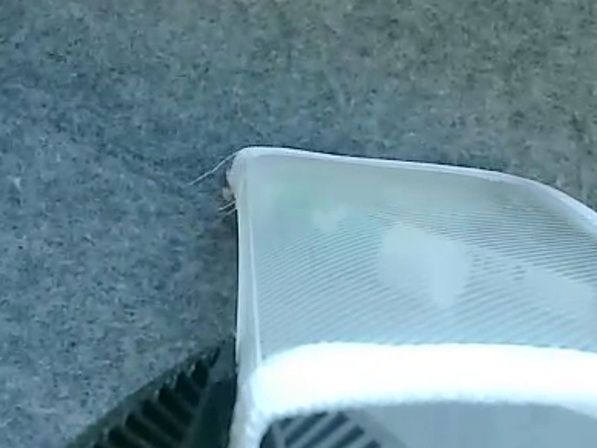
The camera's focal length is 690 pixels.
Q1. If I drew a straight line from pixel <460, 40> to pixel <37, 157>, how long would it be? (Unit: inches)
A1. 7.2 in.

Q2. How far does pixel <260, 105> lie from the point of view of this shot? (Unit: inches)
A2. 11.2 in.

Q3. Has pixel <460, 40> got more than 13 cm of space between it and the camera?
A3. Yes.

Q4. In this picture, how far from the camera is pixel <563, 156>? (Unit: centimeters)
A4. 29.5 cm.

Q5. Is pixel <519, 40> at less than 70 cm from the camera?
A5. Yes.

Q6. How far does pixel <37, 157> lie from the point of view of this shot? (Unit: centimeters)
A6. 26.6 cm.

